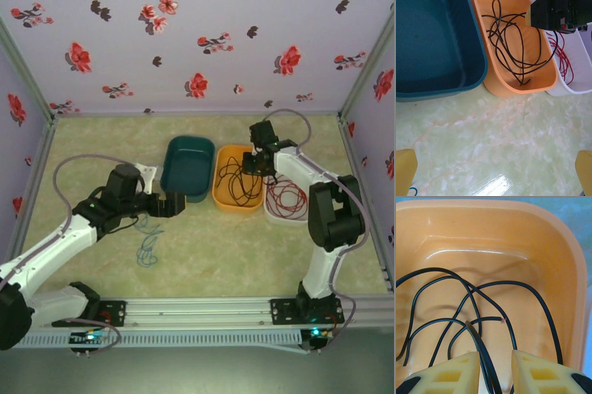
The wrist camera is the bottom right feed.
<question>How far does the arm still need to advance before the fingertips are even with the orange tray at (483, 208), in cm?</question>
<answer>Roughly 4.4 cm ahead of the tips.</answer>
